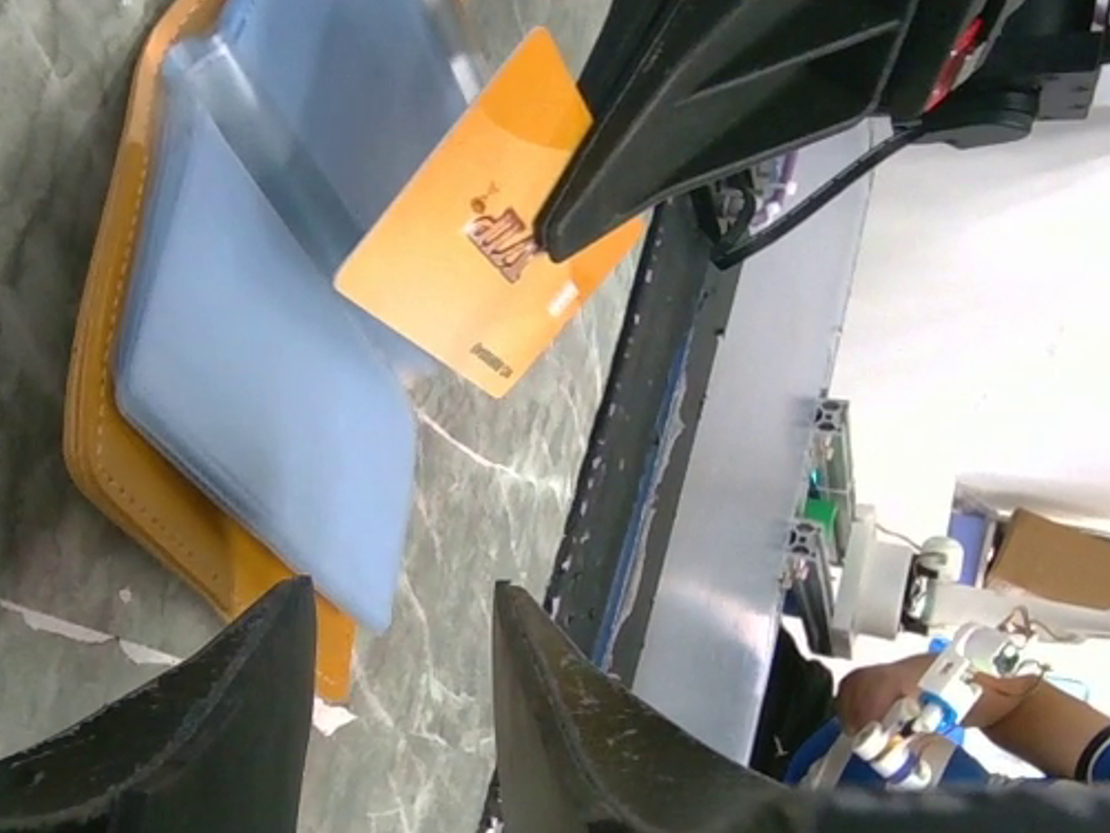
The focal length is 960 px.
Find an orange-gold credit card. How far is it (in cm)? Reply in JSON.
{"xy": [447, 272], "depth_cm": 18.2}
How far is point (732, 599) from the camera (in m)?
0.643
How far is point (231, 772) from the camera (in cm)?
8.4
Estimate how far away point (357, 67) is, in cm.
18.5
